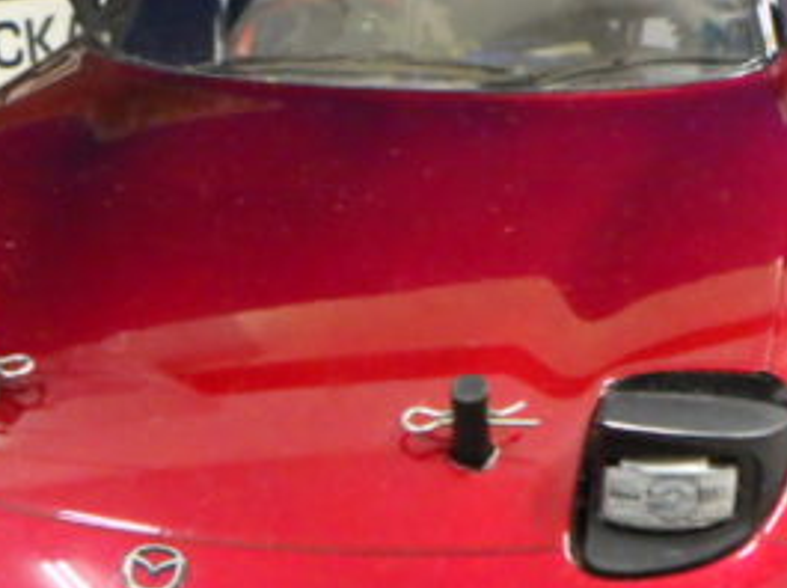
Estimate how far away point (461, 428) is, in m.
0.196
